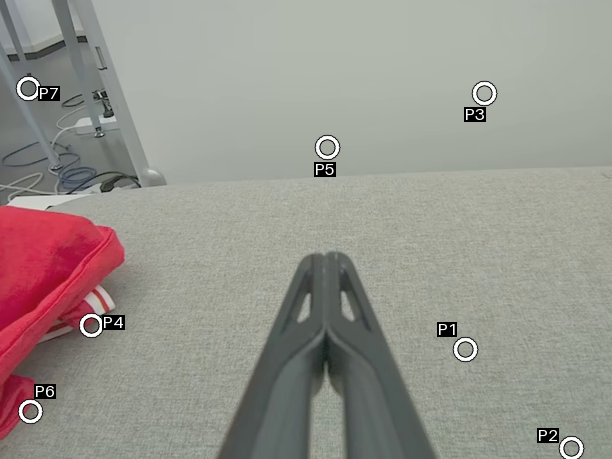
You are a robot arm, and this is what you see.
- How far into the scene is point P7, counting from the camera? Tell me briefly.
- Somewhere near 2.238 metres.
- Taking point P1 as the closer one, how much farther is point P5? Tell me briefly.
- Close to 0.448 metres.
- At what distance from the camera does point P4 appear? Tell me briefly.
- Depth: 0.311 metres.
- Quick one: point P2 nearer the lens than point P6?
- Yes
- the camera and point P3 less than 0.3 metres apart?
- No
